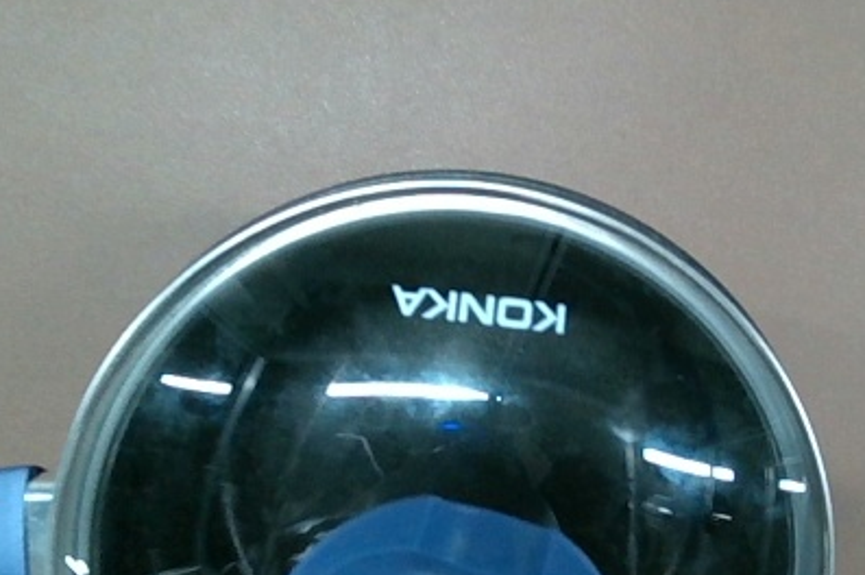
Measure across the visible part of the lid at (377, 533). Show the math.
Actual size ≈ 16.9 cm
Endpoints: (55, 533), (829, 533)
Size in the image = 829 − 55 = 774 px
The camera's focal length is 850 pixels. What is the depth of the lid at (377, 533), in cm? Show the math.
Distance from the camera = focal length × actual size / size in the image = 850 × 16.9 / 774 = 18.6 cm
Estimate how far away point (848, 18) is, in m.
0.27
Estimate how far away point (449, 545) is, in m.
0.13
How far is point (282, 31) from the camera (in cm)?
25.5
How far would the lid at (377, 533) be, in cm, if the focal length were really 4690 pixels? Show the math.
Distance from the camera = focal length × actual size / size in the image = 4690 × 16.9 / 774 = 102.4 cm
